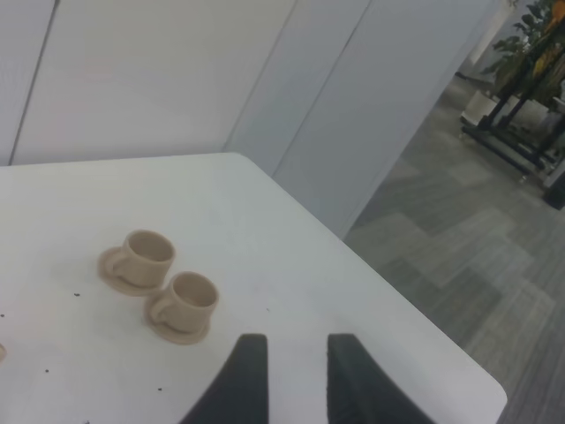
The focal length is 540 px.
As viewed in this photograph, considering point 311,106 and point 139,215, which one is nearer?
point 139,215

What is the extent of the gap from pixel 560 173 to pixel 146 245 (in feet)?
14.584

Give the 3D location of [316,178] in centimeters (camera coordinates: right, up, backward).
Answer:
(8.2, 7.6, -127.2)

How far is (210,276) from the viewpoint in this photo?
581 millimetres

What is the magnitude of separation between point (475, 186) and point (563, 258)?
0.653 metres

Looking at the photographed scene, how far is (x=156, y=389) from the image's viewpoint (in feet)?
1.433

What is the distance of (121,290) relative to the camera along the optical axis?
49.8cm

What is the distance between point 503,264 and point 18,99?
8.393 feet

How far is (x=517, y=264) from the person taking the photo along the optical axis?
276.5 cm

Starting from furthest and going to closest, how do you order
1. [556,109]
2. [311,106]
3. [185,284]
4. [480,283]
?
[556,109] → [480,283] → [311,106] → [185,284]

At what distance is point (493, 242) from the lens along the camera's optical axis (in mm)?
2853

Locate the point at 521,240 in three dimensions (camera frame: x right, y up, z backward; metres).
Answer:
(1.349, -0.169, -3.054)

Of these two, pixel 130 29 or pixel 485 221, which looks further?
pixel 485 221

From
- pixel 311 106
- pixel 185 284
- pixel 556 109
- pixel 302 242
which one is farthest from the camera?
pixel 556 109

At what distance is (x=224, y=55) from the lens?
29.40 inches

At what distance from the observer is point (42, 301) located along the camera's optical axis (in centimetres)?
45.2

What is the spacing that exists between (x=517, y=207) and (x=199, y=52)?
126.65 inches

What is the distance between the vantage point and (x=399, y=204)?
8.839ft

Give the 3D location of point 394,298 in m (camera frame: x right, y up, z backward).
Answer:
(0.148, -0.115, -0.710)

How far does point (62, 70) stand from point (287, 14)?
0.355 m

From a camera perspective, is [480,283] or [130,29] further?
[480,283]

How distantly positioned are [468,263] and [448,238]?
6.83 inches

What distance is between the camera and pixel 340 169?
1.337 m
